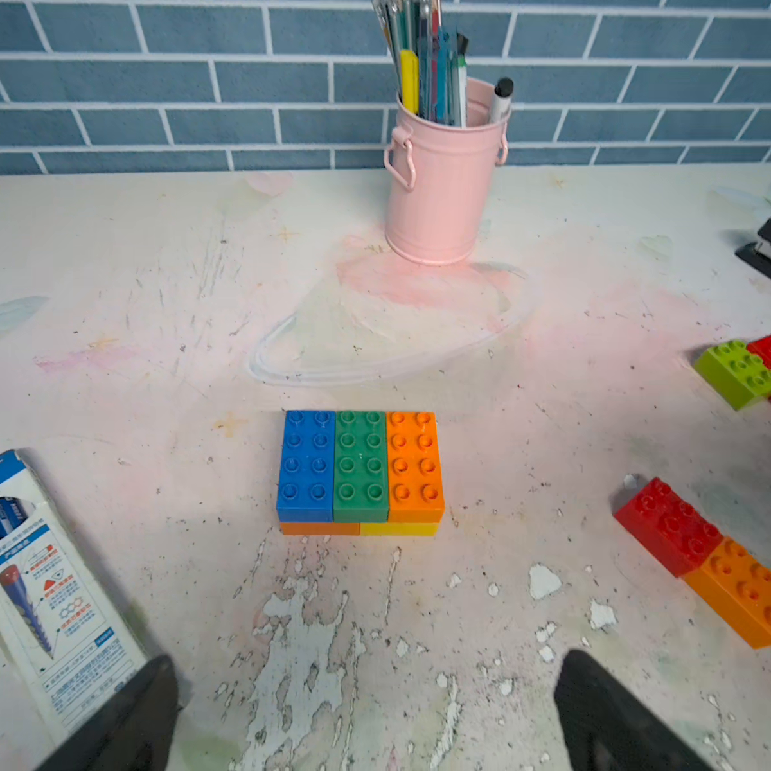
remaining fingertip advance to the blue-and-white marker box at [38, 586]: 11 cm
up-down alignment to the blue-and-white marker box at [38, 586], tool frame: 10 cm down
